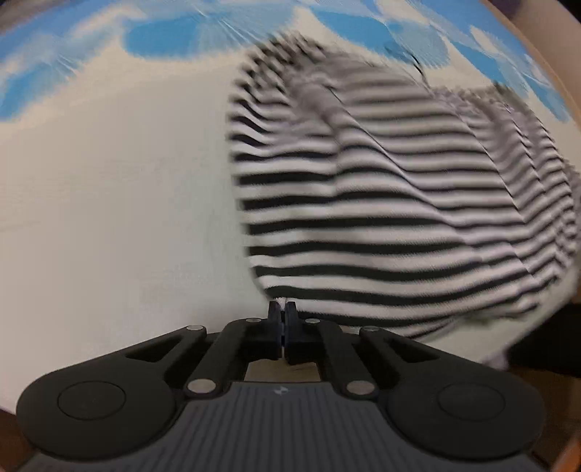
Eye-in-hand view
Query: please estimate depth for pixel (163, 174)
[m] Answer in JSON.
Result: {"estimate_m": 0.214}
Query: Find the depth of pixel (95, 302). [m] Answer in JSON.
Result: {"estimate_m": 0.182}
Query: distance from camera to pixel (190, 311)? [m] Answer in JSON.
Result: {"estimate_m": 0.190}
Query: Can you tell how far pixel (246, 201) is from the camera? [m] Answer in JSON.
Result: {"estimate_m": 0.211}
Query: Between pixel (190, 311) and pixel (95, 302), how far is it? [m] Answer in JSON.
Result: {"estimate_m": 0.086}
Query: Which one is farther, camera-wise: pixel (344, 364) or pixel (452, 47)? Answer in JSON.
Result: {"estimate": "pixel (452, 47)"}
